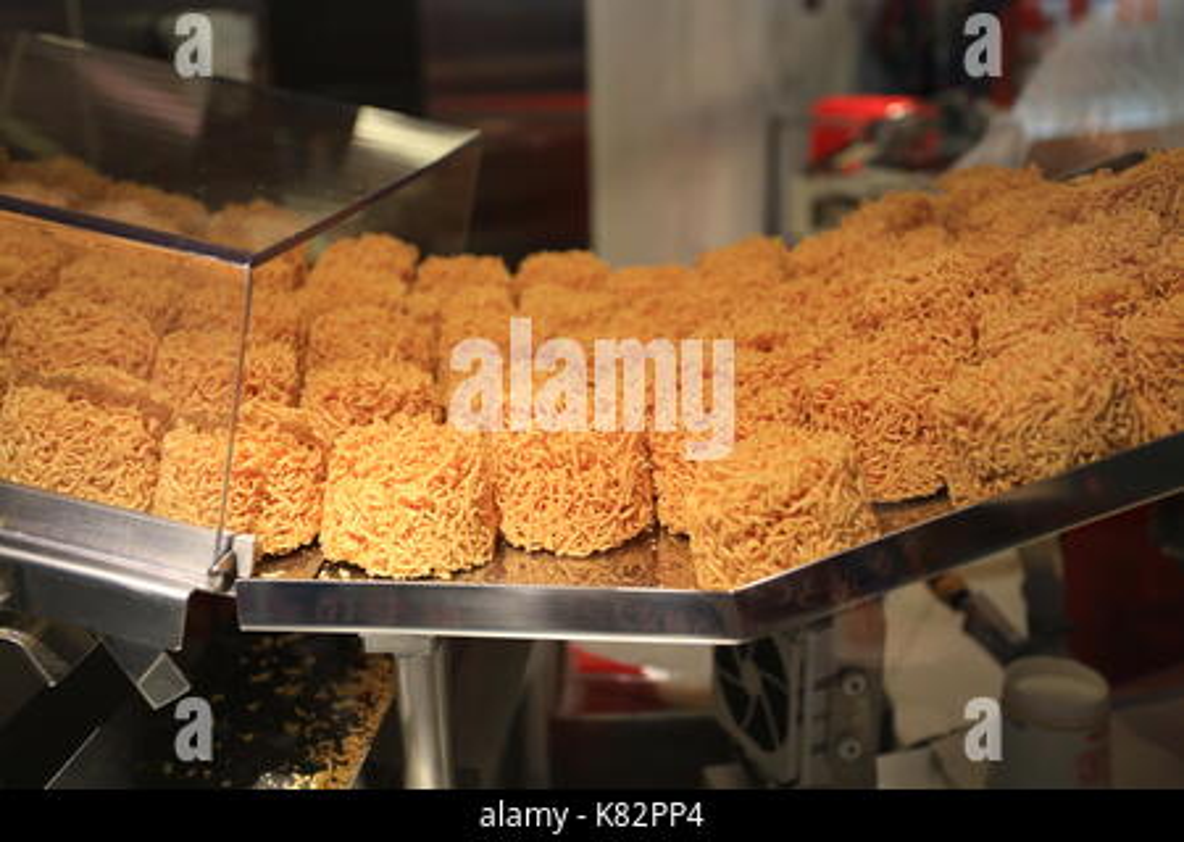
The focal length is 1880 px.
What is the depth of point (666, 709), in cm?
132.9
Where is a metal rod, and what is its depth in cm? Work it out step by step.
Pixel: (424, 719)
Endpoints: (422, 653), (427, 788)
Size in the image = √((427 - 422)² + (788 - 653)²) = 135 px
True size ≈ 7.4 cm
Distance = focal length × true size / size in the image = 1880 × 7.4 / 135 = 103.1 cm
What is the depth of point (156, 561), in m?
0.92
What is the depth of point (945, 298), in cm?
103.6
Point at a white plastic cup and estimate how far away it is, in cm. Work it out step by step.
Pixel: (1053, 727)
Endpoints: (1048, 788), (1059, 659)
Size in the image = √((1059 - 1048)² + (788 - 659)²) = 129 px
True size ≈ 7.7 cm
Distance = focal length × true size / size in the image = 1880 × 7.7 / 129 = 112.2 cm
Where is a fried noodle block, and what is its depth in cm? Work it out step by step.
Pixel: (1032, 414)
Endpoints: (945, 453), (1119, 377)
Size in the image = √((1119 - 945)² + (453 - 377)²) = 190 px
True size ≈ 9.2 cm
Distance = focal length × true size / size in the image = 1880 × 9.2 / 190 = 91.0 cm
